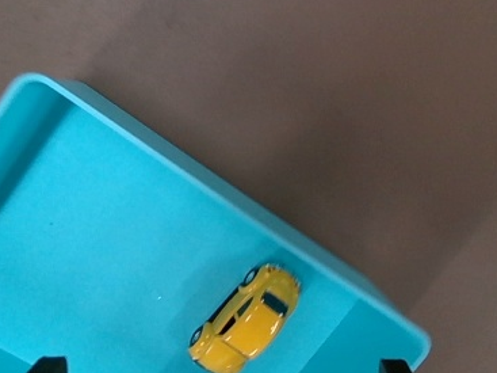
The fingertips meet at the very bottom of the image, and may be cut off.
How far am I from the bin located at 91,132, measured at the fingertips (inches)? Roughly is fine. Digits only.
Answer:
11
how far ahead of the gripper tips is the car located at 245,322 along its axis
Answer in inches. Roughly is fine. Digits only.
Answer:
9
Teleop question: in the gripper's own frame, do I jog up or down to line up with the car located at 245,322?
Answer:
down
